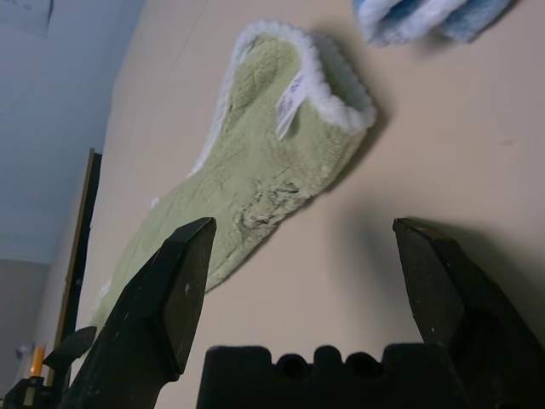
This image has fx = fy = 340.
whats closer to the camera the point at 275,282 or the point at 428,170 Answer: point at 428,170
Say the depth of the point at 208,227. (in millimetres) Roughly is fine. Digits only. Answer: 117
How far is the point at 464,238 from where the picture was taken? (in millimetres) Roughly is fine. Digits only. Answer: 109
Let me know the depth of the point at 248,323. (in millimetres) Roughly is fine. Digits only. Answer: 197
Of the two, the point at 24,270 and the point at 269,331, which is closest to the camera? Answer: point at 269,331
Could you tell me how far apart the point at 24,270 and the point at 428,170 really are? (in millimetres) Roughly is fine. Digits only. Answer: 3156
